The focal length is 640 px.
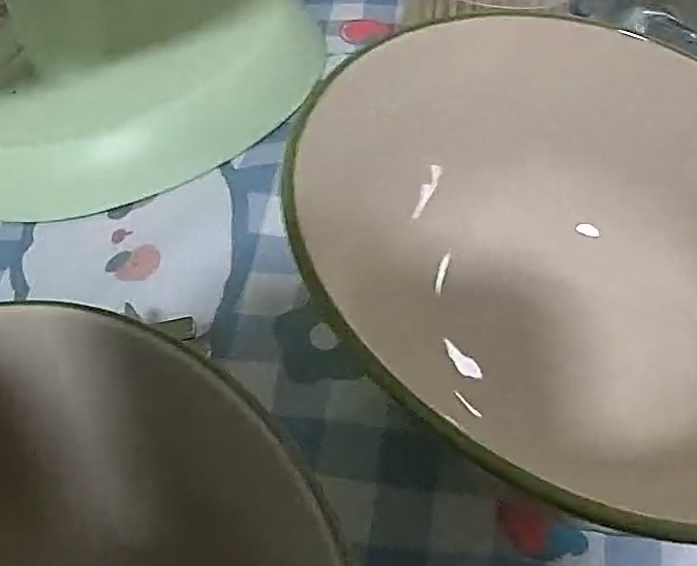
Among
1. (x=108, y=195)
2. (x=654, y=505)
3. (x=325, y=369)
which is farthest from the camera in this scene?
(x=108, y=195)

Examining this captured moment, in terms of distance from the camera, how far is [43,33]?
217mm

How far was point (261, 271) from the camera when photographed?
0.605 feet

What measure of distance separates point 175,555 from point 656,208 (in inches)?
5.33

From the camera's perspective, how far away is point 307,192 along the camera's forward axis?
4.25 inches

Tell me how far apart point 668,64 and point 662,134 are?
0.062 feet

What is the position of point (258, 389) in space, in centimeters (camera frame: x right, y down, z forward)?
(-2.3, 2.7, 16.1)

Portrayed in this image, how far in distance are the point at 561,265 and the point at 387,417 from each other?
0.187 feet

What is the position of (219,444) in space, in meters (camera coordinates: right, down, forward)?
(-0.018, 0.023, 0.086)

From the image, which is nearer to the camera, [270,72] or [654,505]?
[654,505]

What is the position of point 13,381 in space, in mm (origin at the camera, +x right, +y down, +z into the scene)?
(-57, 15, 98)

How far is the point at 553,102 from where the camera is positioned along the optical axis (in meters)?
0.15

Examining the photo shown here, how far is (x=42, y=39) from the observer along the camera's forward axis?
8.60 inches

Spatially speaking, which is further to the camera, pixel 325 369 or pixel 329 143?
pixel 325 369

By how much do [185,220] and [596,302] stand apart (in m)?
0.12

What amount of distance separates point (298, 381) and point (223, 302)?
1.35 inches

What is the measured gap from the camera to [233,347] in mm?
169

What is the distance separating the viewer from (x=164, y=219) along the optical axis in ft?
0.66

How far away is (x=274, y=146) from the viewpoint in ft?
0.72

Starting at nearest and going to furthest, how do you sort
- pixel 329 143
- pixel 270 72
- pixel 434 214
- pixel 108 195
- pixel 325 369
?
1. pixel 329 143
2. pixel 434 214
3. pixel 325 369
4. pixel 108 195
5. pixel 270 72

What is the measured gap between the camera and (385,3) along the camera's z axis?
28.2 cm

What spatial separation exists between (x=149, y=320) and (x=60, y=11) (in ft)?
0.45

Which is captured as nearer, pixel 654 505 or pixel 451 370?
pixel 654 505
